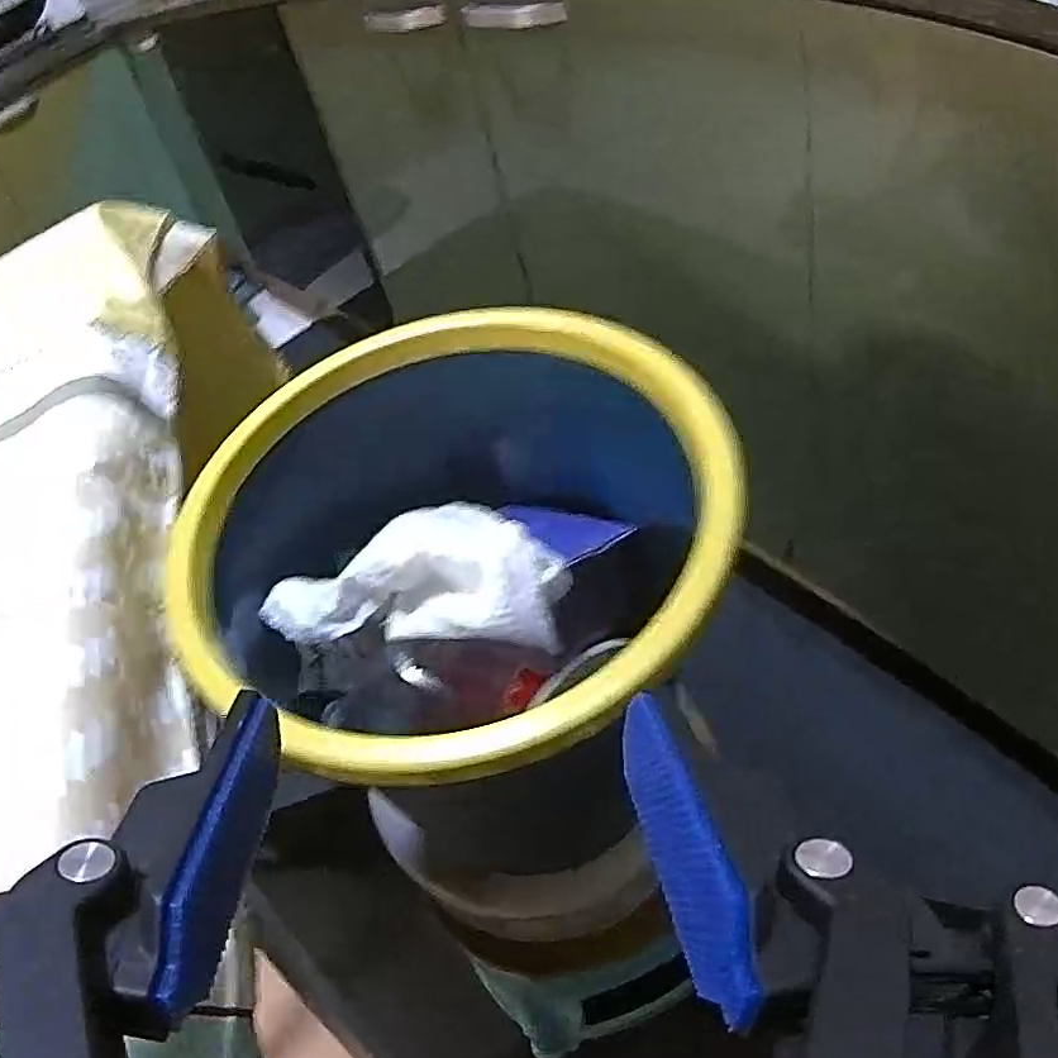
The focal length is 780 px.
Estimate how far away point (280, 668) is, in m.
0.353
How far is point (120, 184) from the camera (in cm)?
171.2
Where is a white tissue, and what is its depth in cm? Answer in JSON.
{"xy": [460, 568], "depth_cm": 32.0}
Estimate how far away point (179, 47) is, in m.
1.278
